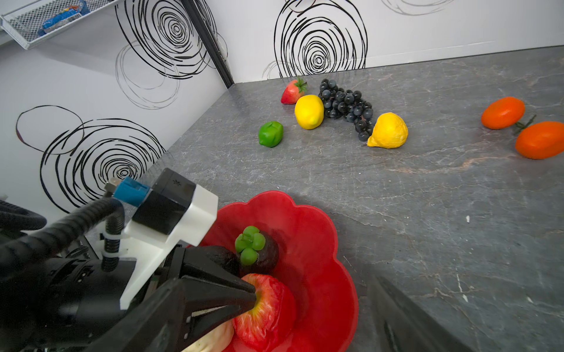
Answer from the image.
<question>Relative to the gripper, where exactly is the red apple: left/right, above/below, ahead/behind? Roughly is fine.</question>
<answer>left 10 mm; down 121 mm; forward 47 mm</answer>
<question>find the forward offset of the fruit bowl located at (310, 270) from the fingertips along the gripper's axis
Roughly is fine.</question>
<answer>around 119 mm</answer>
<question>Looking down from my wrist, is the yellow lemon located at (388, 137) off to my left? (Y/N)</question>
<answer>N</answer>
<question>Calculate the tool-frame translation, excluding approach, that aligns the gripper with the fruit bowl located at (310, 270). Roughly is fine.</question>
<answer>right 49 mm; down 138 mm</answer>
